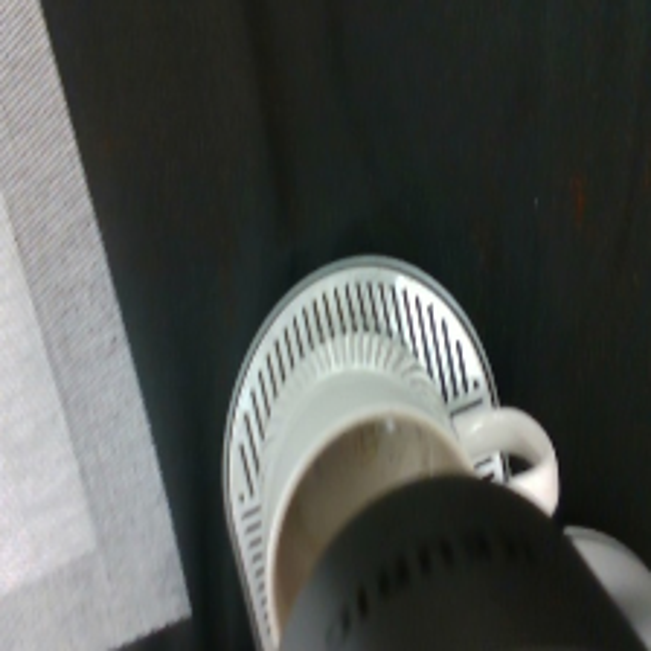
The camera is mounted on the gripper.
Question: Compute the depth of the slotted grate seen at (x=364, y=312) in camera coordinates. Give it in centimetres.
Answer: approximately 36.8 centimetres

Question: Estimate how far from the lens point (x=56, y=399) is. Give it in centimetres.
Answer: approximately 38.5 centimetres

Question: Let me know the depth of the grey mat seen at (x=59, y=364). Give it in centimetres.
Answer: approximately 38.2 centimetres

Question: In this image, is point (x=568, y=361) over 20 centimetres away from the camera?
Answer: yes

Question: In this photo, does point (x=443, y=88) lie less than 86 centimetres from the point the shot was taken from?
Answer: yes

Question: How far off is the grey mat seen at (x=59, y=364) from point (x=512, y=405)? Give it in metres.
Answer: approximately 0.249 metres

